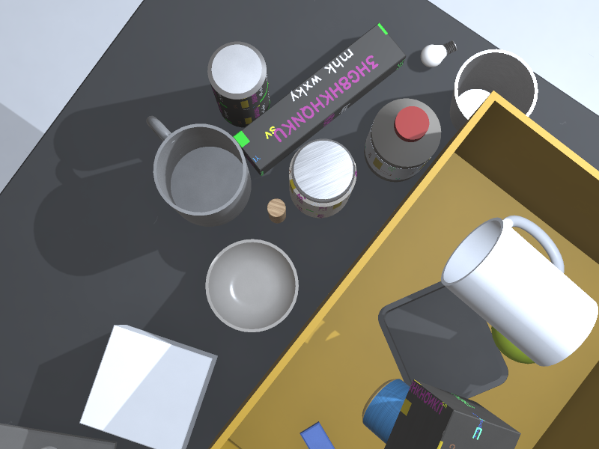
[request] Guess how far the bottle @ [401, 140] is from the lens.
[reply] Somewhere near 85.0 centimetres.
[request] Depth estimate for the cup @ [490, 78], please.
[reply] Somewhere near 94.6 centimetres.
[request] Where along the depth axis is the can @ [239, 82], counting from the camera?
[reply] That's 84.4 centimetres.
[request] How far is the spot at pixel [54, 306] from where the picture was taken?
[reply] Approximately 95.6 centimetres.
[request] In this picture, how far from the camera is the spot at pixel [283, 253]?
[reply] It's about 93.4 centimetres away.
